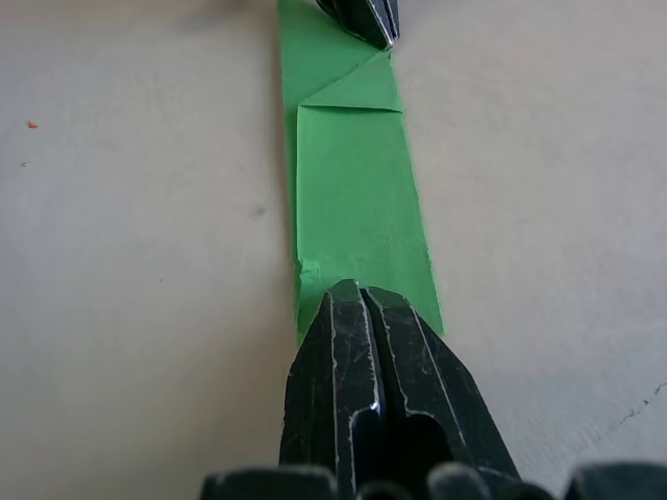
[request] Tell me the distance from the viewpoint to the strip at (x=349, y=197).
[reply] 4.7 in
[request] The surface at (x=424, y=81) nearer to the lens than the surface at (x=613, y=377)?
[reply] No
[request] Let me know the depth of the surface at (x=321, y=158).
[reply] 4.9 in
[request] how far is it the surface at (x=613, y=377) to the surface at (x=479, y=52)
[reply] 4.3 in
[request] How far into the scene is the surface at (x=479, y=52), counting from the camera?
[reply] 5.5 in
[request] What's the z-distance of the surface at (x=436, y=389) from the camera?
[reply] 2.4 in
